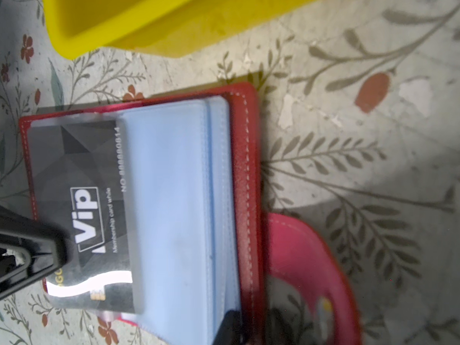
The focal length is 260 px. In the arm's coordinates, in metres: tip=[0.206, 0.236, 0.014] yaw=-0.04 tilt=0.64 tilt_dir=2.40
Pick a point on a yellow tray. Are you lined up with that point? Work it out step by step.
Yellow tray: pixel (104, 6)
Spot straight below the gripper: (251, 324)
Gap right in the picture ≈ -0.038 m
Gap up in the picture ≈ 0.103 m
Picture right, in the arm's axes = (cos(yaw), sin(yaw)) = (cos(-0.04), sin(-0.04)) = (0.999, -0.040)
Picture up, in the arm's axes = (-sin(yaw), cos(yaw)) = (0.040, 0.999)
Move = gap right * picture right + gap up * picture up = -0.038 * (0.999, -0.040) + 0.103 * (0.040, 0.999) = (-0.034, 0.104) m
Target = tip + move = (0.206, 0.236) + (-0.034, 0.104) = (0.172, 0.340) m
Distance to move = sqrt((-0.034)^2 + 0.104^2) = 0.109 m
Lined up (within 0.02 m)? 0.109 >= 0.02, so no
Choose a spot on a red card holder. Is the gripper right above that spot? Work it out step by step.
Red card holder: pixel (240, 94)
Spot straight below the gripper: (251, 324)
Gap right in the picture ≈ 0.000 m
Gap up in the picture ≈ 0.076 m
Picture right, in the arm's axes = (cos(yaw), sin(yaw)) = (cos(-0.04), sin(-0.04)) = (0.999, -0.040)
Picture up, in the arm's axes = (-sin(yaw), cos(yaw)) = (0.040, 0.999)
Move = gap right * picture right + gap up * picture up = 0.000 * (0.999, -0.040) + 0.076 * (0.040, 0.999) = (0.003, 0.076) m
Target = tip + move = (0.206, 0.236) + (0.003, 0.076) = (0.209, 0.312) m
Distance to move = sqrt(0.003^2 + 0.076^2) = 0.076 m
Lined up (within 0.02 m)? 0.076 >= 0.02, so no
